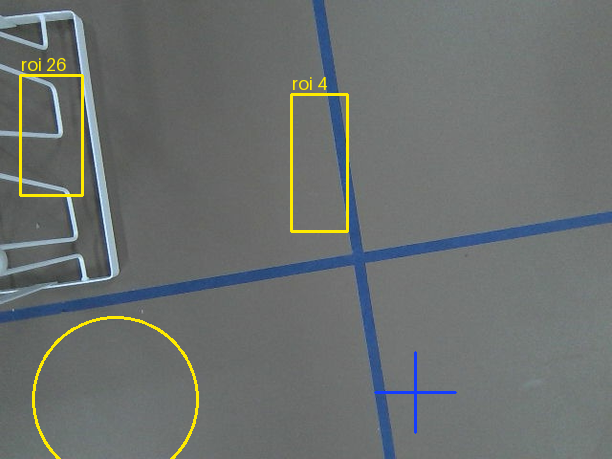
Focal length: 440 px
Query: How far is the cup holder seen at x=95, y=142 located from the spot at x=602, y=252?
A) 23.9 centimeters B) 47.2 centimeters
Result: B
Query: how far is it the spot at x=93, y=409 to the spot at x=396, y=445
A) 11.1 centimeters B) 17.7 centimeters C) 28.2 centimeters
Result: C
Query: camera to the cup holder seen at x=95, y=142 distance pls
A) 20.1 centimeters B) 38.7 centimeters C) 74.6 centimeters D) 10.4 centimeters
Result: B
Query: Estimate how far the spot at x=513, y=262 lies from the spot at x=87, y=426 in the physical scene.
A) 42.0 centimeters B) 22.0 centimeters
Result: A
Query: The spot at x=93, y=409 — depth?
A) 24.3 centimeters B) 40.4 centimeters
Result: B
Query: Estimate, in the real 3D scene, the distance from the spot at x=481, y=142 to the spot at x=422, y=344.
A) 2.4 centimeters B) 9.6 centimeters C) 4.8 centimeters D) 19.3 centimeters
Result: D
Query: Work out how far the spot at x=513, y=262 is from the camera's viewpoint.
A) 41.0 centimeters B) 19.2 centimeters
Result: A
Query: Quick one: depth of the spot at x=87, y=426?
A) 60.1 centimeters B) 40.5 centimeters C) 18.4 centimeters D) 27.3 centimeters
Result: B
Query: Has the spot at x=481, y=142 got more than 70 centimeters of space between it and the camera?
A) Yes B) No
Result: B
